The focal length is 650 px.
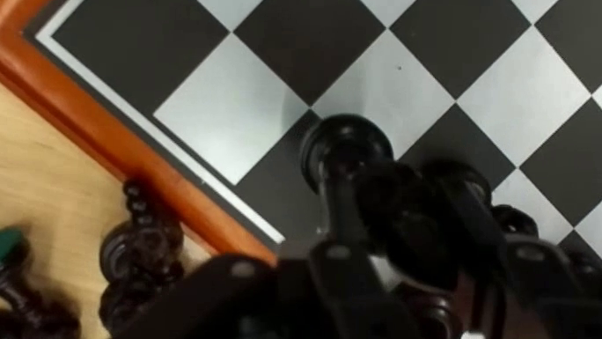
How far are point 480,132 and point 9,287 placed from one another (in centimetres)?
18.5

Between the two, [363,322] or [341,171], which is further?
[341,171]

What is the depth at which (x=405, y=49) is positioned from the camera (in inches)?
9.27

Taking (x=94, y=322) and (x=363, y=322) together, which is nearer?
(x=363, y=322)

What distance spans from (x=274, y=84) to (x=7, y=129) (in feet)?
0.33

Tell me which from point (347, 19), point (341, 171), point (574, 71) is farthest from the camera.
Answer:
point (574, 71)

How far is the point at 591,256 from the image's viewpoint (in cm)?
27.6

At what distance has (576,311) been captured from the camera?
4.07 inches

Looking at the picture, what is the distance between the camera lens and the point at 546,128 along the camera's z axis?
0.26 meters

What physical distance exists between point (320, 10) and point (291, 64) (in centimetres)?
2.2

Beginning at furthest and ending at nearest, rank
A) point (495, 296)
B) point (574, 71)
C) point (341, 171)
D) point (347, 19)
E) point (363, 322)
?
1. point (574, 71)
2. point (347, 19)
3. point (341, 171)
4. point (495, 296)
5. point (363, 322)

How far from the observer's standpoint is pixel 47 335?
0.24 metres

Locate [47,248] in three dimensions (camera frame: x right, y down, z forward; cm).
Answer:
(-10.1, 3.1, 25.5)

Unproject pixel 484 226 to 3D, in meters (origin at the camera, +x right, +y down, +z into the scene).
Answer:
(0.041, 0.013, 0.146)

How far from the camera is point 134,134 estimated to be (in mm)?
232

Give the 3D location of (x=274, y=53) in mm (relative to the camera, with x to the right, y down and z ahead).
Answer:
(-10, -41, 227)

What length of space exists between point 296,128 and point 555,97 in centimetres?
10.2

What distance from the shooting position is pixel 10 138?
0.786 ft

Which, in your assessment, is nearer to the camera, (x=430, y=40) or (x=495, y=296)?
(x=495, y=296)

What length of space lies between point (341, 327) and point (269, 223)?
0.496ft

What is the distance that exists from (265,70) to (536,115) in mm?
108

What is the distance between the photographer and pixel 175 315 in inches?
4.15

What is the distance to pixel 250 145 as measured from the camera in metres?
0.24
